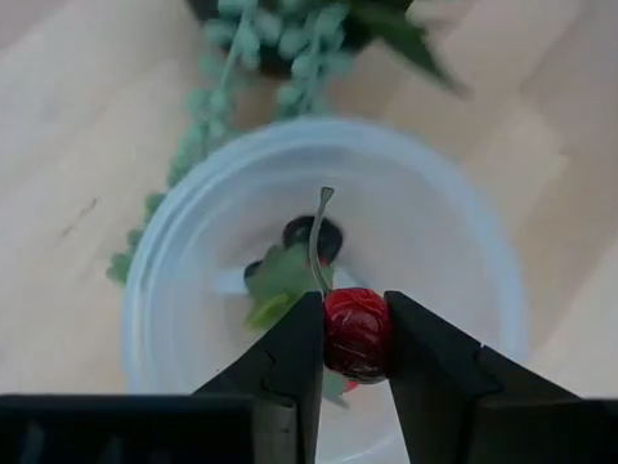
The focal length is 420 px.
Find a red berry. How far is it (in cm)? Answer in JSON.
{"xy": [355, 331], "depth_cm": 9.2}
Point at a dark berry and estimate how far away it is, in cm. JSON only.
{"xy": [331, 240], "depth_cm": 19.0}
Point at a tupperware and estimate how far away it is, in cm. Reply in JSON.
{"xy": [168, 258], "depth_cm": 11.9}
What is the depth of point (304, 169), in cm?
13.9
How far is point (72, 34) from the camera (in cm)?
19.0
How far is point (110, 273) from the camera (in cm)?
18.5
